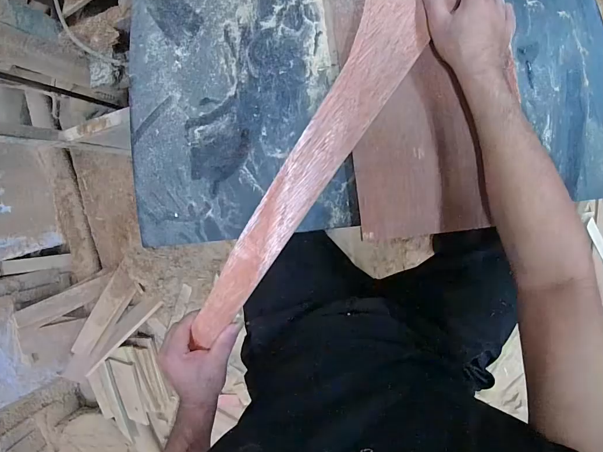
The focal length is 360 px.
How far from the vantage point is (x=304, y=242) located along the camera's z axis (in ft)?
2.06

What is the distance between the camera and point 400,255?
1.07m

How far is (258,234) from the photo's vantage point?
39.6 cm

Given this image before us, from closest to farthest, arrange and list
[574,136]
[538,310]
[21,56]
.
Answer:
[538,310], [574,136], [21,56]

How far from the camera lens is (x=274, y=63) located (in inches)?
15.91

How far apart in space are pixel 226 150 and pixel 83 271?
1095 millimetres

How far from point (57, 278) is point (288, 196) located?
1.21 metres

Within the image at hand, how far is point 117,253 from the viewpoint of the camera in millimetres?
1192

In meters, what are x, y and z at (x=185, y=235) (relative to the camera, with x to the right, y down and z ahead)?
(-0.148, 0.012, 0.442)

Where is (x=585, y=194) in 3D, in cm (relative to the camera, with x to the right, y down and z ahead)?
(35.6, -3.9, 34.7)

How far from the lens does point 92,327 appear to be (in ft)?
3.58

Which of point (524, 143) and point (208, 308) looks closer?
point (524, 143)

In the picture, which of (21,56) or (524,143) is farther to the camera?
(21,56)

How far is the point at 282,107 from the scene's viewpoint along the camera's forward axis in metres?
0.41

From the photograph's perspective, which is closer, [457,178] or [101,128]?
[457,178]

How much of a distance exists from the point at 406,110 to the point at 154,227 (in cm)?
34.8

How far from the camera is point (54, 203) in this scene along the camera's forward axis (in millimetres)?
1123

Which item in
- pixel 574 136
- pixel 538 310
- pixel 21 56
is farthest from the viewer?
pixel 21 56

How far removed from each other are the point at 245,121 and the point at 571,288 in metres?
0.39

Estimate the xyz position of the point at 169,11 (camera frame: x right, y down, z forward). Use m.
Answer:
(-0.191, -0.301, 0.417)

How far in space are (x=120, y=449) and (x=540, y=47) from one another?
1.89 metres

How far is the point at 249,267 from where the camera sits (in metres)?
0.40

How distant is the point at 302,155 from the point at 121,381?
1.21 m
